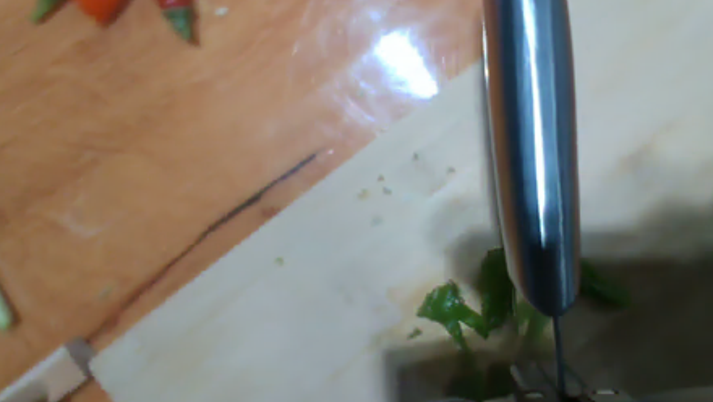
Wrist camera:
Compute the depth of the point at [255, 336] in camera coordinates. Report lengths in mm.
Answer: It's 337 millimeters away.
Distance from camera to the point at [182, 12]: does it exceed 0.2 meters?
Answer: yes
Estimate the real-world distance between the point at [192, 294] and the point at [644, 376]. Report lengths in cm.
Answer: Estimated: 20.8 centimeters.
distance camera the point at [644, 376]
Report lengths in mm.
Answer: 321 millimeters.
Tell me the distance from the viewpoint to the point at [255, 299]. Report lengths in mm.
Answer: About 336 millimeters from the camera.
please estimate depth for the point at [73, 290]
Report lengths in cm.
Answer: It's 36.2 centimeters away.
